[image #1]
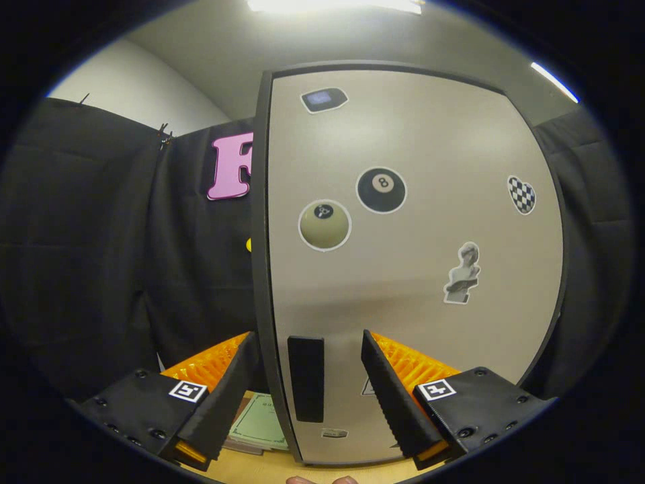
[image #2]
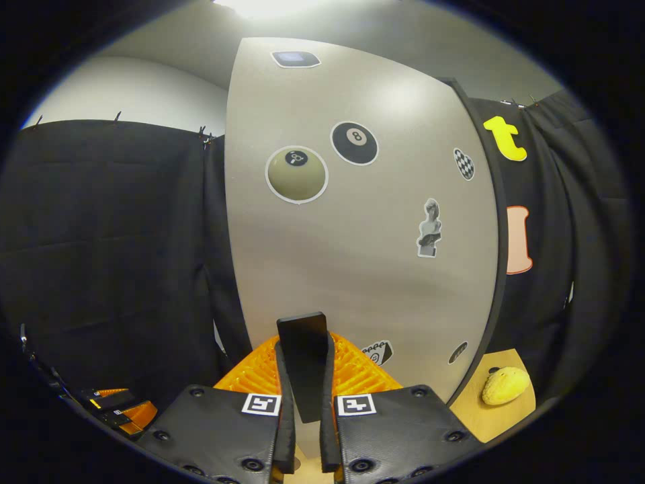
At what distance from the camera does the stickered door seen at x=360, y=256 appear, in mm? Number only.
159
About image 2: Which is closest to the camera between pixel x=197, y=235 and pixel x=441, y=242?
pixel x=441, y=242
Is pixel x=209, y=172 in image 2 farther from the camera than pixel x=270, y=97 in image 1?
yep
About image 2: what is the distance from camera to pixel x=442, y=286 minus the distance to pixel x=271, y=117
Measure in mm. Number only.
54
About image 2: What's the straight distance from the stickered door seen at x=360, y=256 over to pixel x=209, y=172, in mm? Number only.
478
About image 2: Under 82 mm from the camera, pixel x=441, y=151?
nope
